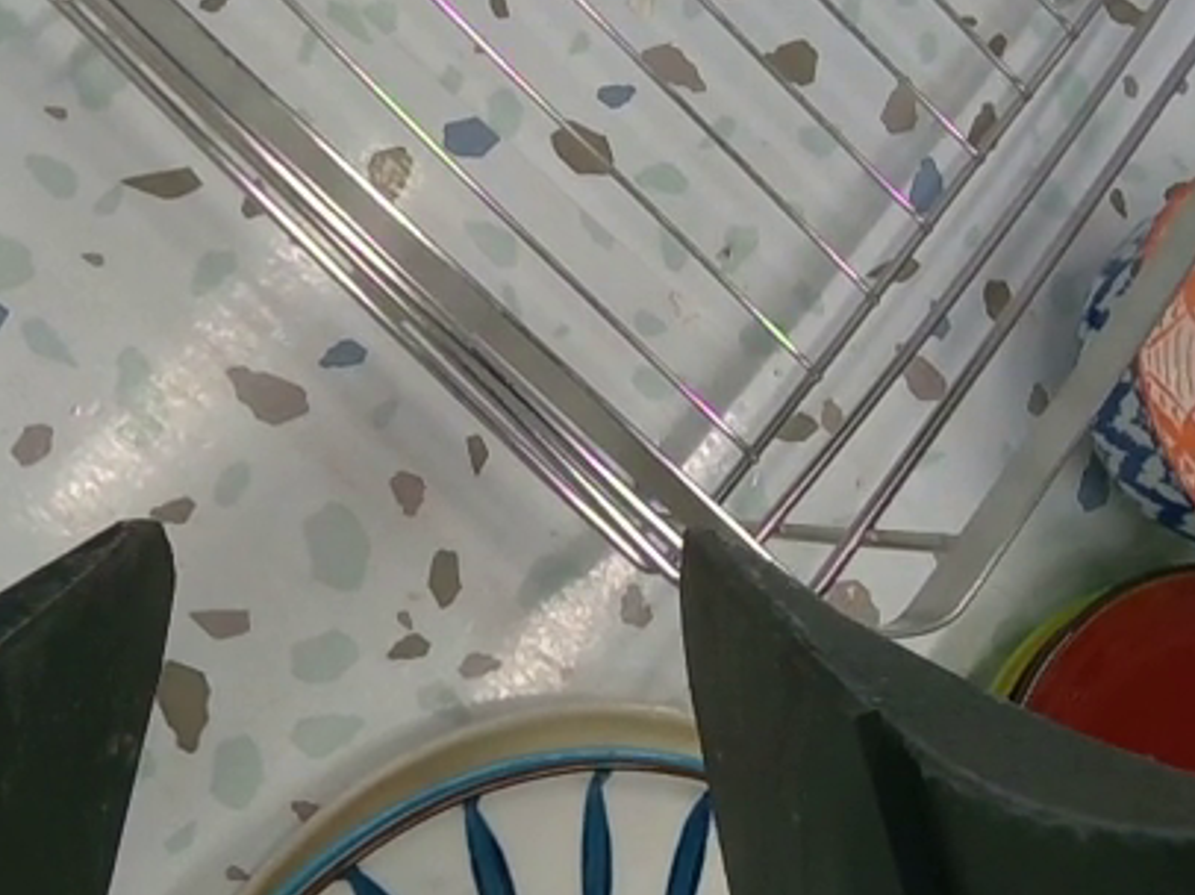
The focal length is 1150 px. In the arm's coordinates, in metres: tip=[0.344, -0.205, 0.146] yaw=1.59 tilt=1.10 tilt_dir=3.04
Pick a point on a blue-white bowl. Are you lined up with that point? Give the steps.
Blue-white bowl: pixel (1125, 440)
Where the gripper would land if lowered vertically: (310, 595)
Error right in the picture ≈ 0.208 m
Error up in the picture ≈ 0.040 m
Picture right, in the arm's axes = (cos(yaw), sin(yaw)) = (cos(1.59), sin(1.59)) = (-0.019, 1.000)
Picture up, in the arm's axes = (-sin(yaw), cos(yaw)) = (-1.000, -0.019)
Move = error right × picture right + error up × picture up = 0.208 × (-0.019, 1.000) + 0.040 × (-1.000, -0.019) = (-0.044, 0.207) m
Target = tip + move = (0.344, -0.205) + (-0.044, 0.207) = (0.300, 0.002) m
Distance to move = √((-0.044)² + 0.207²) = 0.212 m
Lined up (within 0.02 m)? 0.212 ≥ 0.02, so no
